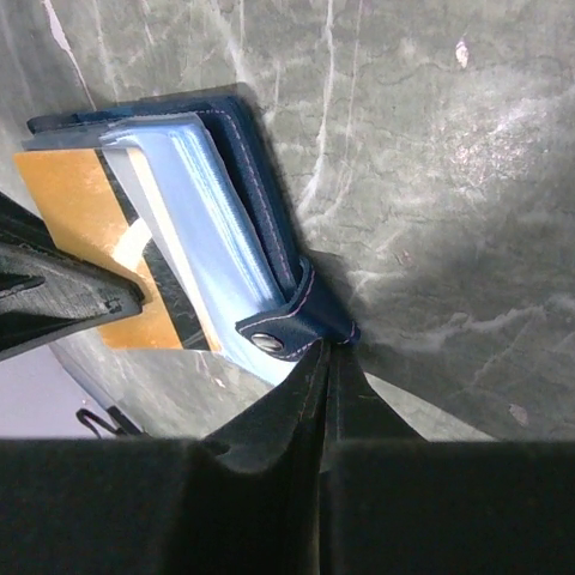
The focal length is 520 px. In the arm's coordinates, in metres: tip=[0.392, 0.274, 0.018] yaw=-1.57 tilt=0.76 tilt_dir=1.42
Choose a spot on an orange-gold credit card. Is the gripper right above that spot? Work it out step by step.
Orange-gold credit card: pixel (97, 228)
Going straight down, the gripper lands at: (340, 343)
Error right in the image ~ -0.094 m
Error up in the image ~ 0.007 m
Image right, in the arm's axes = (cos(yaw), sin(yaw)) = (cos(-1.57), sin(-1.57)) = (0.001, -1.000)
Image up, in the arm's axes = (-sin(yaw), cos(yaw)) = (1.000, 0.001)
Move = error right * image right + error up * image up = -0.094 * (0.001, -1.000) + 0.007 * (1.000, 0.001) = (0.007, 0.094) m
New position = tip + move = (0.392, 0.274) + (0.007, 0.094) = (0.399, 0.368) m
Length of the move = sqrt(0.007**2 + 0.094**2) = 0.094 m
Lined up (within 0.02 m)? 0.094 >= 0.02, so no
